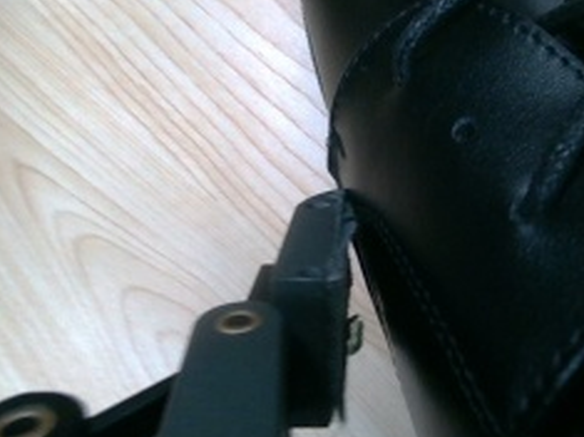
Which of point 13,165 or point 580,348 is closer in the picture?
point 580,348

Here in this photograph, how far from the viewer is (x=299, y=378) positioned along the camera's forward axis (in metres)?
0.08

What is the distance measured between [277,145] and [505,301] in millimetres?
133

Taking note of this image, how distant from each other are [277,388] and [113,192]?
6.36 inches

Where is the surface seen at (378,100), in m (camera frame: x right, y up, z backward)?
(0.015, 0.020, -0.091)

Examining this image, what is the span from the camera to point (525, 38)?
0.07m

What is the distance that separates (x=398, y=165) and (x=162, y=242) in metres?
0.13

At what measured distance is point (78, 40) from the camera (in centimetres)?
23.6

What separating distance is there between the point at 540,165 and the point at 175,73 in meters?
0.17

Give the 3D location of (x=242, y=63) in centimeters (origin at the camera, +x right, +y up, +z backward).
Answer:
(-1.7, 5.7, -20.1)

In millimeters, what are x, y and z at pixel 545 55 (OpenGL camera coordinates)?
(35, 23, -70)

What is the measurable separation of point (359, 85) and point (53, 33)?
191 millimetres

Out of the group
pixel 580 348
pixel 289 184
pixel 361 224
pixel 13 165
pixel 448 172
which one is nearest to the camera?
pixel 580 348

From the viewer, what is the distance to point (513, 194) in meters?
0.07

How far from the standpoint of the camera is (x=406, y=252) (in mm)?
79

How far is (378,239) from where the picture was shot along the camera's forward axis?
3.48 inches

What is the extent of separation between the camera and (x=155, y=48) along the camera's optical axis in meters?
0.22

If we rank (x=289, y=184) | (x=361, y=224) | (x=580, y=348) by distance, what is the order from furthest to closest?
(x=289, y=184)
(x=361, y=224)
(x=580, y=348)

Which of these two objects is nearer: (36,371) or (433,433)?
(433,433)

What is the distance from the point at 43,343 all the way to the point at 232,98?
0.11m

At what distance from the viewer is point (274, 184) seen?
183mm

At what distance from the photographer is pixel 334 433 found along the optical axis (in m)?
0.15

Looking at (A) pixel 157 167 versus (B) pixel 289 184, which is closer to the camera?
(B) pixel 289 184
